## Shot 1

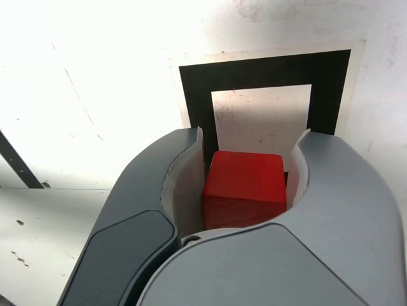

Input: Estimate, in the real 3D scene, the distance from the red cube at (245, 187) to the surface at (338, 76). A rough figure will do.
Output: approx 88 millimeters
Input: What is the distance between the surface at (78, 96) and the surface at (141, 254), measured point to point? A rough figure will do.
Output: I get 152 millimeters.
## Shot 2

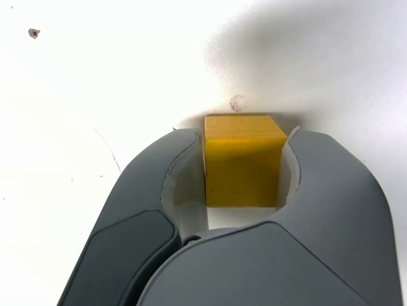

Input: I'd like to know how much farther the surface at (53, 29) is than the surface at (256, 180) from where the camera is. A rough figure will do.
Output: Just about 28 millimeters.
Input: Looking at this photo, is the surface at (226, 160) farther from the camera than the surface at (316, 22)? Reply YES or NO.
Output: NO.
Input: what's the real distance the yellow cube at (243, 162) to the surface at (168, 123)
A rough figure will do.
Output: It's about 69 millimeters.
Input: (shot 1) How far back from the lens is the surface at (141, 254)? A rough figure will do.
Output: The surface at (141, 254) sits about 64 millimeters away.
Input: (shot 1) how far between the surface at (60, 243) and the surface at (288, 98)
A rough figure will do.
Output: roughly 332 millimeters
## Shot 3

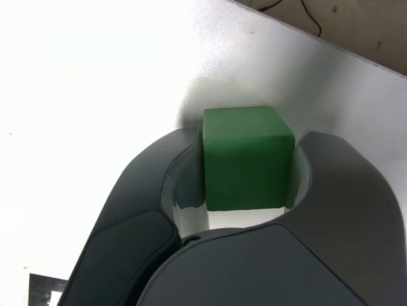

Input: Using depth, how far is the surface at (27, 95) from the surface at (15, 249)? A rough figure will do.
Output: Close to 129 millimeters.
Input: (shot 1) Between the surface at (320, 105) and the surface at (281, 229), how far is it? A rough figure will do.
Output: It comes to 119 millimeters.
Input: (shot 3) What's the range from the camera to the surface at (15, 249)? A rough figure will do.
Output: Somewhere near 189 millimeters.
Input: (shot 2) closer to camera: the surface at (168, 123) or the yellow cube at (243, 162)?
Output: That would be the yellow cube at (243, 162).
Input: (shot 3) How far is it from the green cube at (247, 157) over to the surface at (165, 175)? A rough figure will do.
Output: That's roughly 36 millimeters.
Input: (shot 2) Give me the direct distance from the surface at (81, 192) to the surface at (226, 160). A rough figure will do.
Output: About 130 millimeters.
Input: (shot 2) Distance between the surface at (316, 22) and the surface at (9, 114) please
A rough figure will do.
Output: Roughly 199 millimeters in a straight line.
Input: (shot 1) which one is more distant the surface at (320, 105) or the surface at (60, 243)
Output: The surface at (60, 243), I'd say.
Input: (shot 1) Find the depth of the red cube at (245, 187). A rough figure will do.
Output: Its depth is about 116 millimeters.
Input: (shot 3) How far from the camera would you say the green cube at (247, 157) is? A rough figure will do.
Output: The camera is 104 millimeters from the green cube at (247, 157).
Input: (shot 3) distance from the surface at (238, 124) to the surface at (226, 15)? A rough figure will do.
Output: Looks like 53 millimeters.
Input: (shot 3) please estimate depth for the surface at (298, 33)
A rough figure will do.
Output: It's about 121 millimeters away.
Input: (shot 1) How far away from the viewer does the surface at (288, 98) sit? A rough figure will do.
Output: The camera is 155 millimeters from the surface at (288, 98).
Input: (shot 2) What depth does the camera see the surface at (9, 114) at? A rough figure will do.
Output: Its depth is about 163 millimeters.
